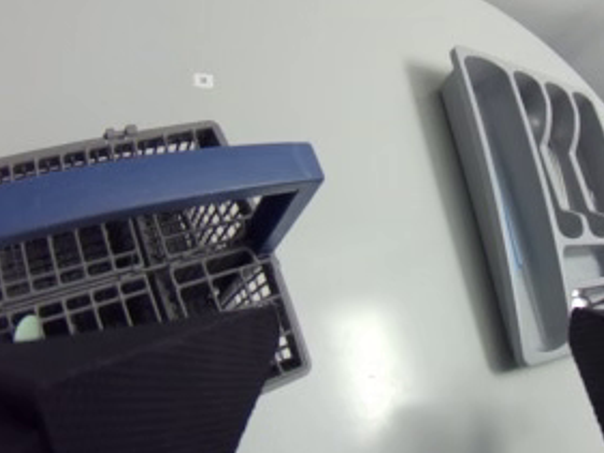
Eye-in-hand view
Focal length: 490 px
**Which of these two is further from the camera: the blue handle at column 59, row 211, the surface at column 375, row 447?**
The surface at column 375, row 447 is further away.

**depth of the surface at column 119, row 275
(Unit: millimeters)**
It's roughly 223 millimeters from the lens.

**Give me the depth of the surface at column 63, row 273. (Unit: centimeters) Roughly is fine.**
About 22 centimeters.

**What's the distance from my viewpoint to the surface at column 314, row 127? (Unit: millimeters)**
About 457 millimeters.

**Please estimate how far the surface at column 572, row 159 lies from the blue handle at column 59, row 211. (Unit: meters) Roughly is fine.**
About 0.63 meters apart.

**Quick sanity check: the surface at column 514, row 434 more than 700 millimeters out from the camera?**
No.

